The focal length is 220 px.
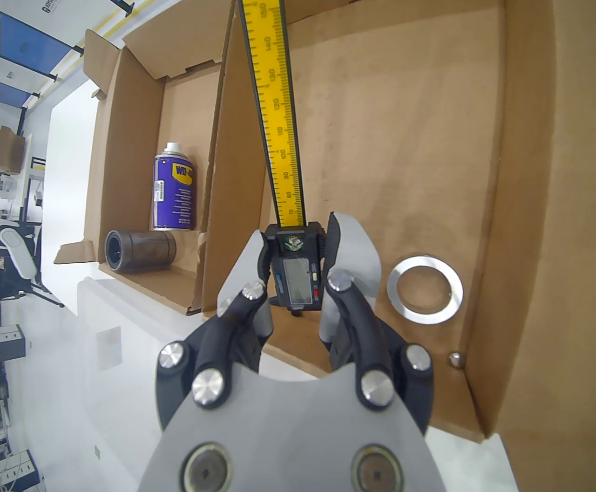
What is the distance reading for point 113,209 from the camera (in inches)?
12.46

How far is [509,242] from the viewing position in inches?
4.75

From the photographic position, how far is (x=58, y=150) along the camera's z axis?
0.61 meters

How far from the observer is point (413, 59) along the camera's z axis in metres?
0.17

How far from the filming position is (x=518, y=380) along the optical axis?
0.09m

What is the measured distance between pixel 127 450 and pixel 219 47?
48.2 centimetres

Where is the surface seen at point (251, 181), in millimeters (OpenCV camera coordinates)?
(-47, -57, 229)

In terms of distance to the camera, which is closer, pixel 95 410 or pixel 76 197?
pixel 95 410

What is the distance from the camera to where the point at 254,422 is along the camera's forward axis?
0.168 ft

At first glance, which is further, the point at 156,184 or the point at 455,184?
the point at 156,184

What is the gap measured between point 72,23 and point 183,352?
15.410 ft

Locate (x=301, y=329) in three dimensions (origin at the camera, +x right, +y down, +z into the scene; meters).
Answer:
(0.004, 0.081, 0.193)

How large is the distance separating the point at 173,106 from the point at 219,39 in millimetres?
133

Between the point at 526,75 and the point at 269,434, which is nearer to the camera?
the point at 269,434

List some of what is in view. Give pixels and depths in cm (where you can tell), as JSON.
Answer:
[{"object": "ring", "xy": [427, 316]}, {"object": "caliper", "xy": [272, 92], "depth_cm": 8.8}]

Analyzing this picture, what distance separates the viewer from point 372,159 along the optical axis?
0.623ft

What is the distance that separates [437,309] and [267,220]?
0.17 meters

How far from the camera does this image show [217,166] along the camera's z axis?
0.20 meters
